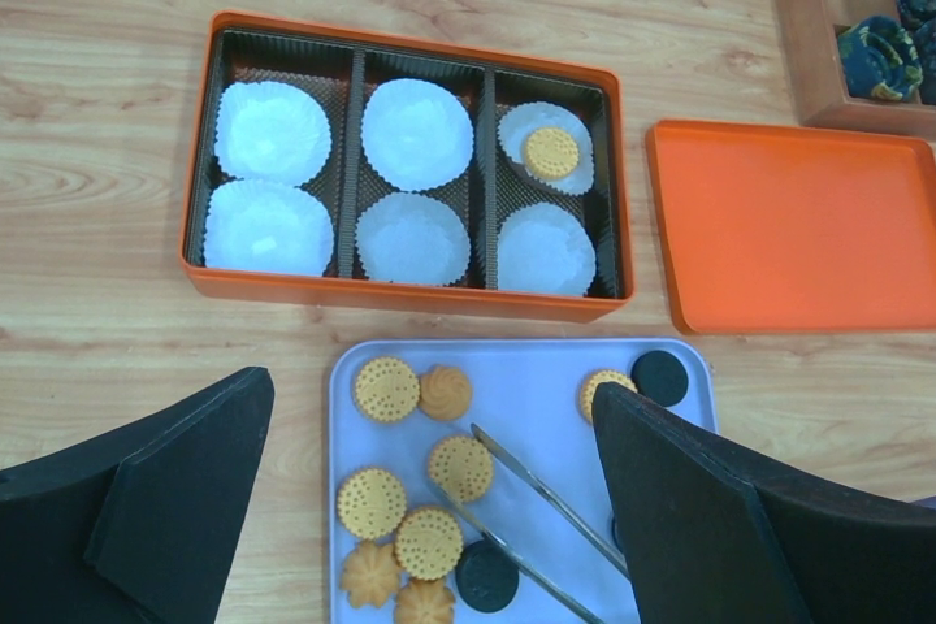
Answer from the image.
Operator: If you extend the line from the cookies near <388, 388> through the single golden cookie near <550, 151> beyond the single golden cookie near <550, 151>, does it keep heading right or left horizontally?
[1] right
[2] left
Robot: 1
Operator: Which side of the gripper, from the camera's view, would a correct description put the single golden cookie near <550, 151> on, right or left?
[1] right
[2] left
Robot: 1
